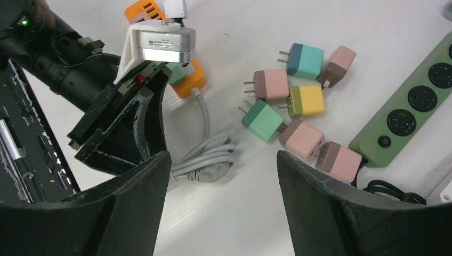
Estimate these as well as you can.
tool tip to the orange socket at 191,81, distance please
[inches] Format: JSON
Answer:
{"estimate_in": 8}
